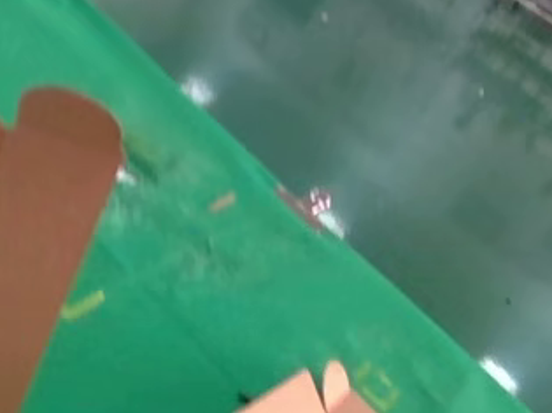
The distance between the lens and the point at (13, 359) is 0.34 m.
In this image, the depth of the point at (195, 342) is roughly 0.56 m.
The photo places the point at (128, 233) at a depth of 0.62 m.
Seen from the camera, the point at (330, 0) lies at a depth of 3.78 m.
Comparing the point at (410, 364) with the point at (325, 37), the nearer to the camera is the point at (410, 364).
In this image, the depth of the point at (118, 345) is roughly 0.52 m.
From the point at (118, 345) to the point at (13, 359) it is 0.18 m.
